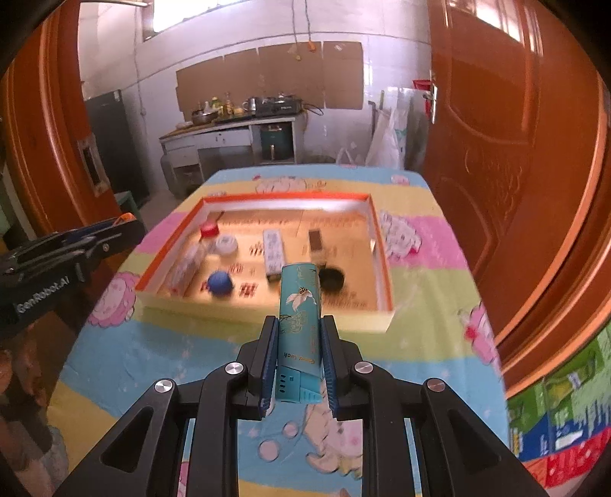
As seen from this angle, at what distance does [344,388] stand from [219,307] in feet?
0.593

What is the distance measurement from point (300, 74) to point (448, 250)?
2016mm

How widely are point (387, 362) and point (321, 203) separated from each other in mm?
266

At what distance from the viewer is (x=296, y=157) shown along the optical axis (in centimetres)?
167.2

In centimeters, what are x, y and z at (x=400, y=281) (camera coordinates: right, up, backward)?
(11.9, -2.3, -26.6)

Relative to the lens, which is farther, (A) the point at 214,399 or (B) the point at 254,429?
(B) the point at 254,429

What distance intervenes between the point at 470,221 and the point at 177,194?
2419 mm

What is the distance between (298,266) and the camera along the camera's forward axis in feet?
0.473

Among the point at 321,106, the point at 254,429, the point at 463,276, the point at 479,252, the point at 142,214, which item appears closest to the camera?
the point at 254,429

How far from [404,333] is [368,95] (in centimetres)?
208.5

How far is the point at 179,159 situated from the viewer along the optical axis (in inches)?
67.76

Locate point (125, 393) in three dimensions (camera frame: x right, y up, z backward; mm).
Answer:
(-188, -141, -169)

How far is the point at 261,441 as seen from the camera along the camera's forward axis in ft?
0.489

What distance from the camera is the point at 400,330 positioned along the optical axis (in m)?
0.219

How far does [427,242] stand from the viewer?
1.035ft

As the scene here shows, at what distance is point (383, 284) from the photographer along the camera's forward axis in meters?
0.242

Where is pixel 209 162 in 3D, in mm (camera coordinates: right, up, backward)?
(-811, 873, -1828)

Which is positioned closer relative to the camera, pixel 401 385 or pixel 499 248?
pixel 401 385

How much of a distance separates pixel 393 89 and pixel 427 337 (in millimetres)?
2127

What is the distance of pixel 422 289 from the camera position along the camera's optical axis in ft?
0.829

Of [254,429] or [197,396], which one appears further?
[254,429]

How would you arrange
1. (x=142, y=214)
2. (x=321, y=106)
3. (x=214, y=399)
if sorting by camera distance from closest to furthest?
(x=214, y=399), (x=321, y=106), (x=142, y=214)

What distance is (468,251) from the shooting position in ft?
2.005
